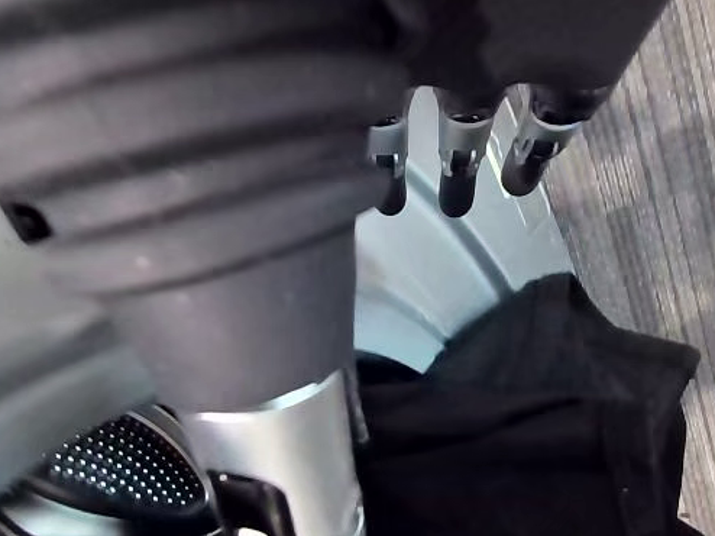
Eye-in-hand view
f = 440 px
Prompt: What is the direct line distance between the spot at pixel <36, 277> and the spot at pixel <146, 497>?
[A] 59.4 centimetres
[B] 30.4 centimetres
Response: A

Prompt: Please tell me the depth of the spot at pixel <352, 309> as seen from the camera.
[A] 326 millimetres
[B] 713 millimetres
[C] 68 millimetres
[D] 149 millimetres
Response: C

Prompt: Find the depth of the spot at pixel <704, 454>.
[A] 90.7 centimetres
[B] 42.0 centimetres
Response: B

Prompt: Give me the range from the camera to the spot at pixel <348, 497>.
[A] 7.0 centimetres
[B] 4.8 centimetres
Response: A

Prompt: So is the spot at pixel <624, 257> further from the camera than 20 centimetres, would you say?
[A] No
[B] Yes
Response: B

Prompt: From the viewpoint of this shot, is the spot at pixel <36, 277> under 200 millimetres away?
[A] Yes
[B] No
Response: A

